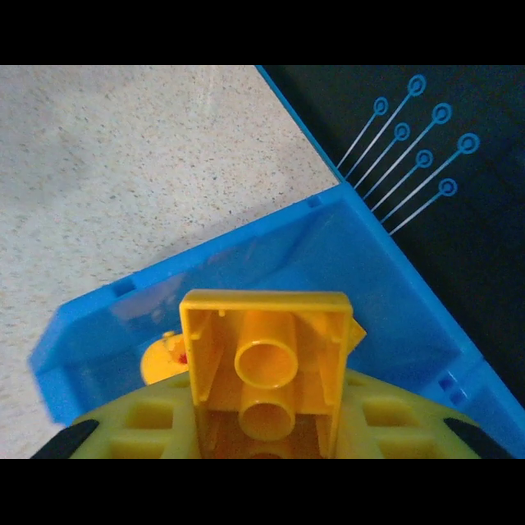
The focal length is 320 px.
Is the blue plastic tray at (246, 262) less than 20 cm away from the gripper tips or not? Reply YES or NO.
YES.
